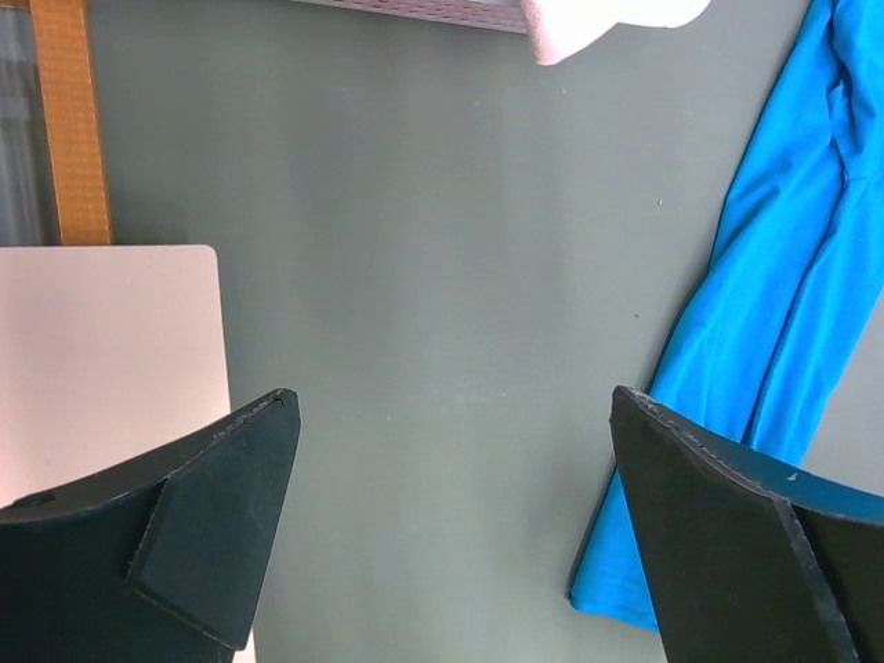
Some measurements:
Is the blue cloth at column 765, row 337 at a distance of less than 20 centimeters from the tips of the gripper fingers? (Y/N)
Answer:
N
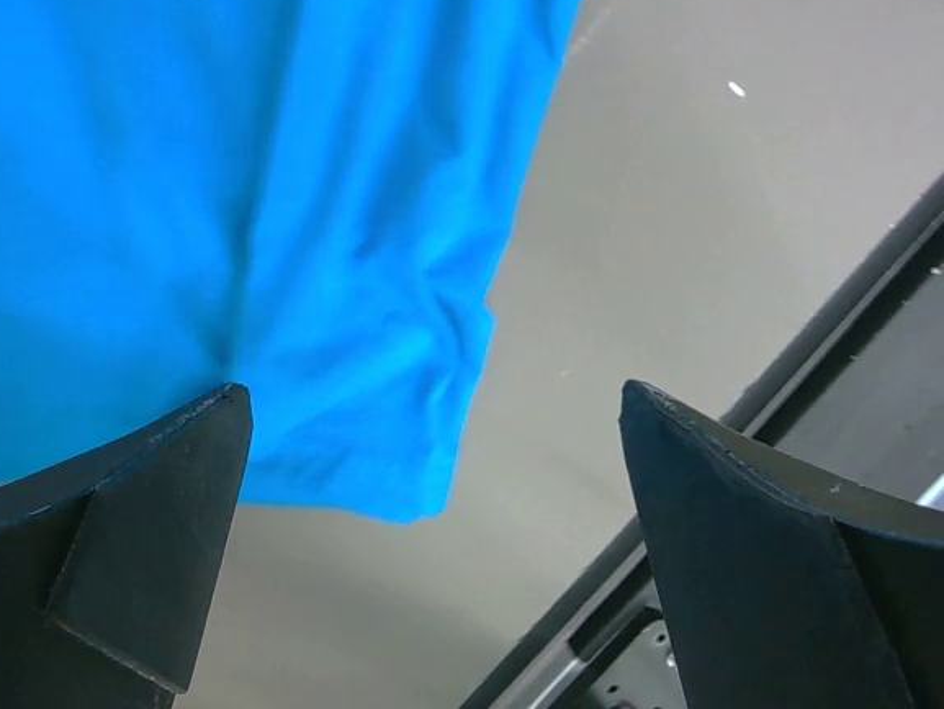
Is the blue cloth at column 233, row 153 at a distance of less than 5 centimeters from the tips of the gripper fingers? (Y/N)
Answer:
N
